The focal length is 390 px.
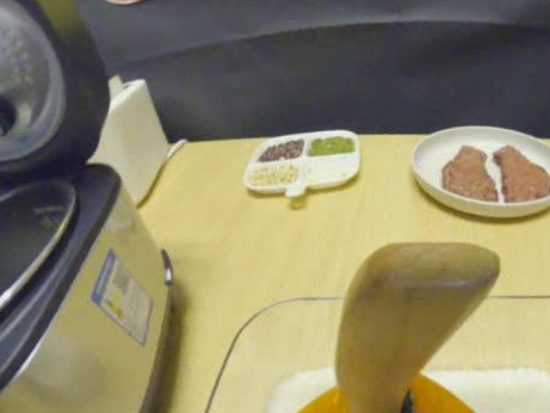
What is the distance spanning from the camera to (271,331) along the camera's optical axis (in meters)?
0.309

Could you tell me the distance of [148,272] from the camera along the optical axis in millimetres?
272

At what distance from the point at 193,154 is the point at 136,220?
0.396 metres

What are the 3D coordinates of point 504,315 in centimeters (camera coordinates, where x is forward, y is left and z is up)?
(26.3, -18.5, -10.3)

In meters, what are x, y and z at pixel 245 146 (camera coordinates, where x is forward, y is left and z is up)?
(0.645, 0.053, 0.115)

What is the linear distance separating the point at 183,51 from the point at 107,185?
55.7 centimetres

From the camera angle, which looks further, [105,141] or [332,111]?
[332,111]

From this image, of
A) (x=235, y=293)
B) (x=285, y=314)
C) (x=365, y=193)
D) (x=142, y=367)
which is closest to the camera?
(x=142, y=367)

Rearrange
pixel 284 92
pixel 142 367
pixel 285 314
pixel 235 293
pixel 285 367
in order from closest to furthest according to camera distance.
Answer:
pixel 142 367 < pixel 285 367 < pixel 285 314 < pixel 235 293 < pixel 284 92

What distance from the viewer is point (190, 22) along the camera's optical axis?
66.6 centimetres

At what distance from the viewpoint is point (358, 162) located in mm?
508

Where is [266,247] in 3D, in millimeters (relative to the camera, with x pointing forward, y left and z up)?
(412, 10, -50)

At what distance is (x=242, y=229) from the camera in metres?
0.448

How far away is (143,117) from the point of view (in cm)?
57.5

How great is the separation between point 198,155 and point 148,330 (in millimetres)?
456

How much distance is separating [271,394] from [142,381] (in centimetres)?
9.7

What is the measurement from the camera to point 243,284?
14.51 inches

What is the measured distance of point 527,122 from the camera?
0.608 meters

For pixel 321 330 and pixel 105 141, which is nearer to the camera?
pixel 321 330

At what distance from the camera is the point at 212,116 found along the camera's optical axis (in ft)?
2.556

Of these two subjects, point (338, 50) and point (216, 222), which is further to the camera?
point (338, 50)

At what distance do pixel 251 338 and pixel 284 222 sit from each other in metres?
0.175
